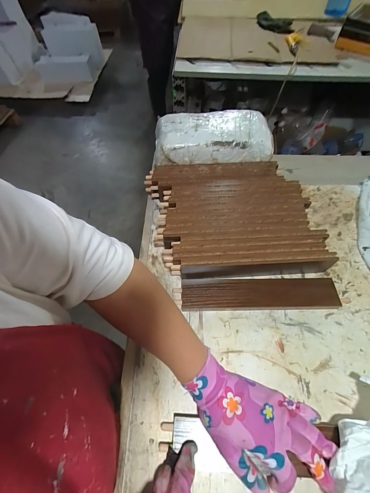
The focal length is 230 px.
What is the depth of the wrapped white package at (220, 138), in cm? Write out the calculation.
Edge pixels: (155, 140), (272, 135)
True span ≈ 25.3 cm
Span in pixels = √((272 − 155)² + (140 − 135)²) = 117 px
Distance = focal length × true span ÷ span in pixels = 230 × 25.3 ÷ 117 = 49.7 cm
